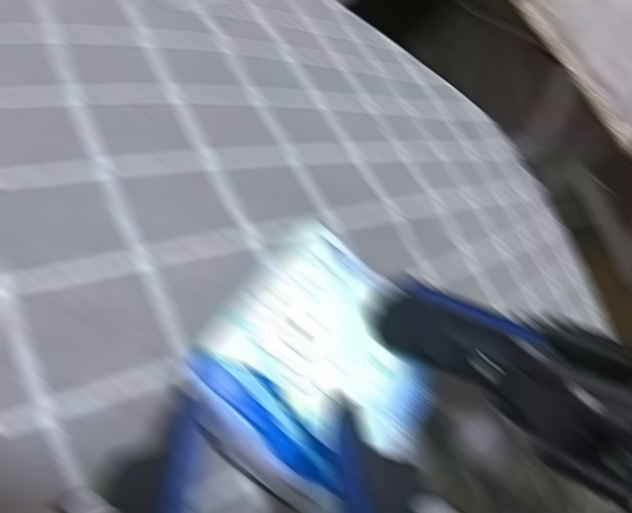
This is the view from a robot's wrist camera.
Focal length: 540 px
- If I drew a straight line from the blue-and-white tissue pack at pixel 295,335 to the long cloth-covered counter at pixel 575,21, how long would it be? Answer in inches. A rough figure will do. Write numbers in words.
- Thirty-eight inches
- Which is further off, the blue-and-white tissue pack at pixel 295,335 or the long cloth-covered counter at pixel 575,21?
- The long cloth-covered counter
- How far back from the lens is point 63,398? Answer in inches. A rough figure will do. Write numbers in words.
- Four inches
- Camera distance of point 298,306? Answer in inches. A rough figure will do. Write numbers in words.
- Six inches
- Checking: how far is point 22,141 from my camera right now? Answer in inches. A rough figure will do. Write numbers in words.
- Five inches
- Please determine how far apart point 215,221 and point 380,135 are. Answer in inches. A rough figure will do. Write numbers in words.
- Five inches
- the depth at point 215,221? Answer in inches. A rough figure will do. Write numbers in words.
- Seven inches
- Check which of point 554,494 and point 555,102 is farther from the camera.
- Point 555,102
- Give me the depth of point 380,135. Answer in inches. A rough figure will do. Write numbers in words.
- Eleven inches
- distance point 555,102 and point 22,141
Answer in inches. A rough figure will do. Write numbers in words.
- Forty-six inches
